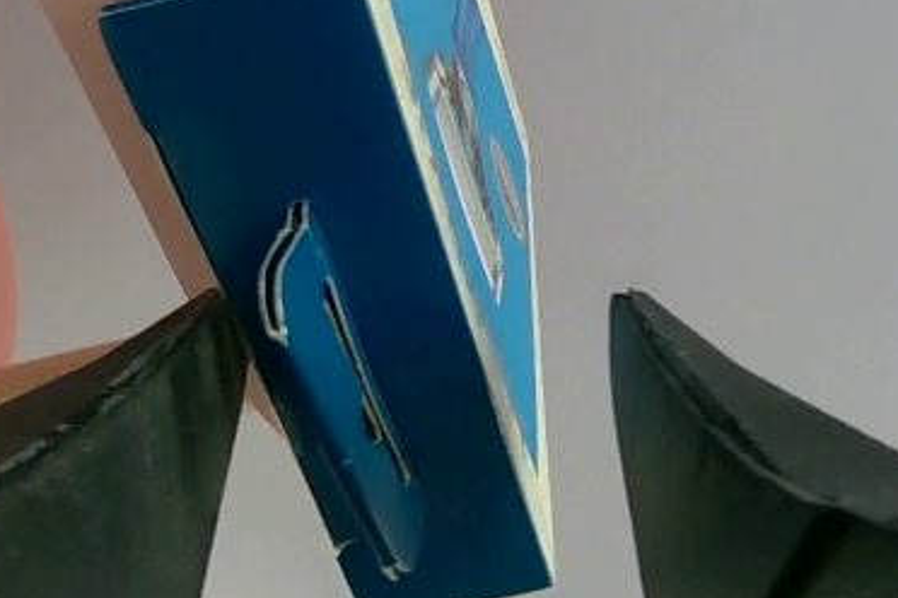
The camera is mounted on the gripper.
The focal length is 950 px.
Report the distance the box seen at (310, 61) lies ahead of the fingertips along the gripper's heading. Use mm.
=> About 6 mm, forward only.
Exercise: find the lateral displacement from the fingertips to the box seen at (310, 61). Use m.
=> Something like 0.014 m to the left.
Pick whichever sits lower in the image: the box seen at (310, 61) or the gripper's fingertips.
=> The gripper's fingertips are lower in the image.
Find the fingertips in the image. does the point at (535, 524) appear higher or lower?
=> In the image, the point at (535, 524) appears lower than the fingertips.
